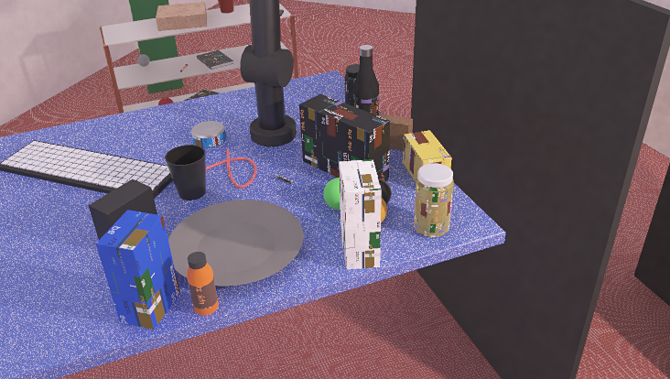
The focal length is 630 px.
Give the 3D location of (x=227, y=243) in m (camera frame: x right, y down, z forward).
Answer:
(-0.211, 0.105, 1.235)

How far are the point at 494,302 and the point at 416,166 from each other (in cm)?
71.9

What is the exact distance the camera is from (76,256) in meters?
1.219

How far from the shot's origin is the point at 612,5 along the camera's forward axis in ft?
3.973

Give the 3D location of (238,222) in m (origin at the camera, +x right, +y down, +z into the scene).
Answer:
(-0.197, 0.068, 1.288)

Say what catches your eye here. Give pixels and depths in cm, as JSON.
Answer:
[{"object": "box", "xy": [360, 213], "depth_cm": 109.8}, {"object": "can", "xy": [209, 134], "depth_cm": 153.7}, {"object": "cup", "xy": [189, 174], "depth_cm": 131.9}]

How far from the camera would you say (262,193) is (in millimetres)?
1380

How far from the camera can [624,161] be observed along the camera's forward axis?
1.278m

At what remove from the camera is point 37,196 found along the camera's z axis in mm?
1396

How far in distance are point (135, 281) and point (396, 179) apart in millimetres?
637

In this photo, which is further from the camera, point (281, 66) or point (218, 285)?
point (281, 66)

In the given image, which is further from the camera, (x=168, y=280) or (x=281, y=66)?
(x=281, y=66)

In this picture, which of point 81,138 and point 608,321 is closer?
point 81,138

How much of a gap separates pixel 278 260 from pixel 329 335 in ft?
3.381

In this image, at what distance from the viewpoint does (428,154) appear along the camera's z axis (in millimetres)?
1353

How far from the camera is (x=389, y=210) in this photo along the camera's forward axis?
131.8 centimetres

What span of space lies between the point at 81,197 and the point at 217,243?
1.239 feet

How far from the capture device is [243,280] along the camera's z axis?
1125mm
